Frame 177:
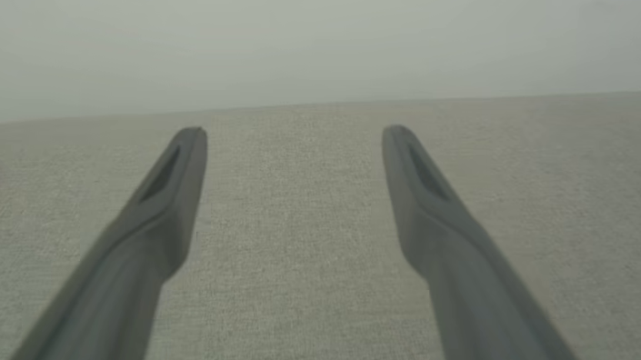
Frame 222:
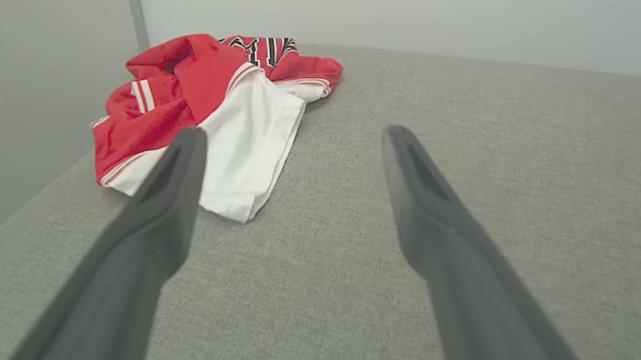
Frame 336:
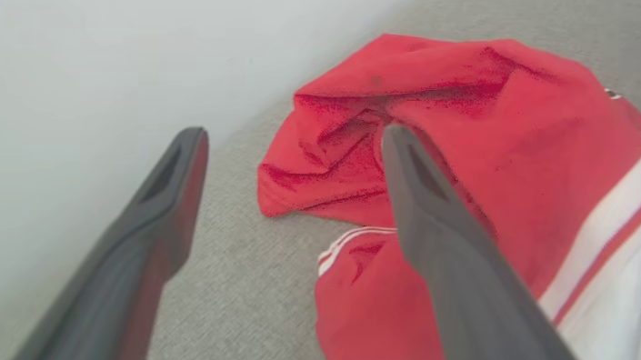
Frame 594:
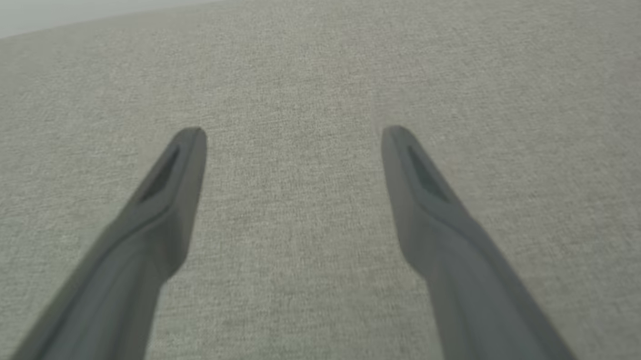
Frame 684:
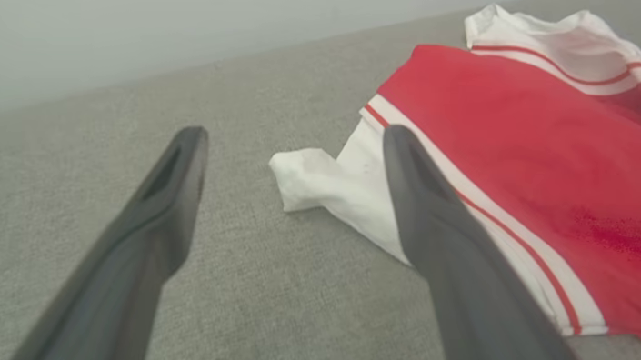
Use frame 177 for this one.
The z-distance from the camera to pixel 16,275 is 271 millimetres.
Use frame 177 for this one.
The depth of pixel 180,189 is 86 millimetres.
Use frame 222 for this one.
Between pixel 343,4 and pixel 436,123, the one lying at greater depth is pixel 343,4.
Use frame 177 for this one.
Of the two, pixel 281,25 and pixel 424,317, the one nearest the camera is pixel 424,317.
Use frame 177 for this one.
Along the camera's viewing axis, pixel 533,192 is 339 millimetres out.
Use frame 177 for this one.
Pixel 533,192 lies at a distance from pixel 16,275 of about 354 millimetres.
